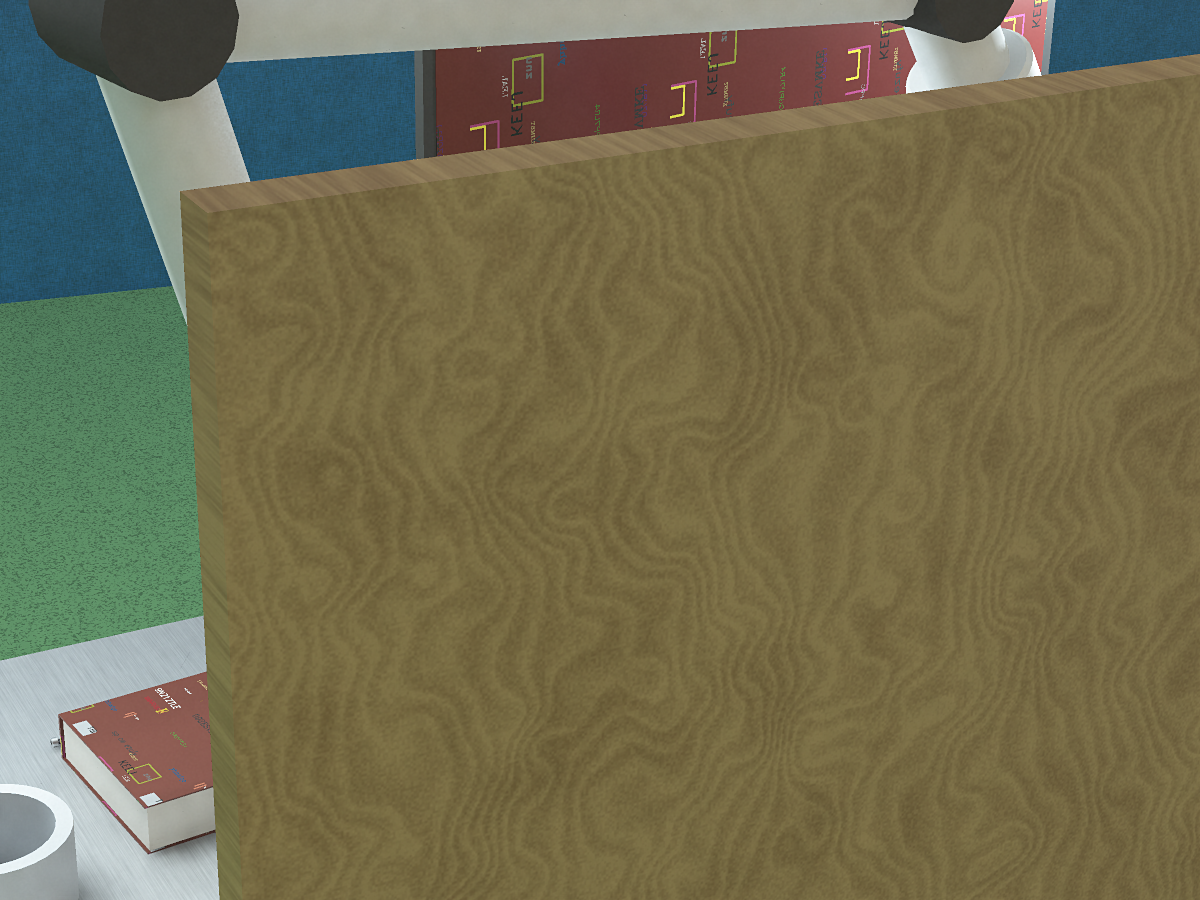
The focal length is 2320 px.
Could you estimate how far the point at (13, 324) is from the camera? Roughly is fine. Answer: Approx. 14 ft.
Could you estimate how far the point at (143, 825) is from the camera? Roughly is fine. Answer: Approx. 4 ft.
Could you estimate how far the point at (324, 602) is from the camera? Roughly is fine. Answer: Approx. 2 ft.
Could you estimate how far the point at (117, 664) is from the camera? Roughly is fine. Answer: Approx. 5 ft.
